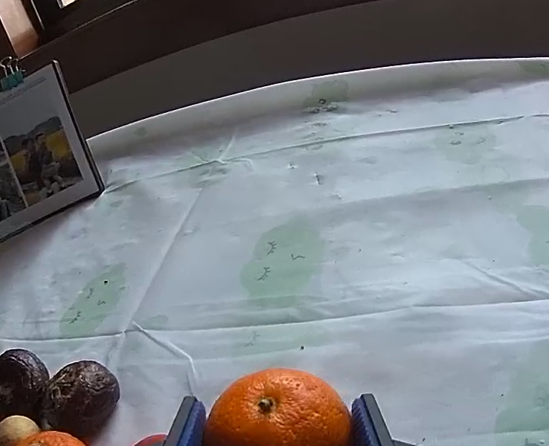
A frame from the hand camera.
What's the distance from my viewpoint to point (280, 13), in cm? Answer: 67.5 centimeters, roughly.
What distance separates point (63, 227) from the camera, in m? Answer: 0.383 meters from the camera.
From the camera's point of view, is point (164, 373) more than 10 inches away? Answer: no
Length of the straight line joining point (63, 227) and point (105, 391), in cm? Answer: It comes to 24.3 centimeters.
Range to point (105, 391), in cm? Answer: The camera is 18.2 centimeters from point (105, 391).
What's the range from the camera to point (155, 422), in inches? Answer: Depth: 6.9 inches.
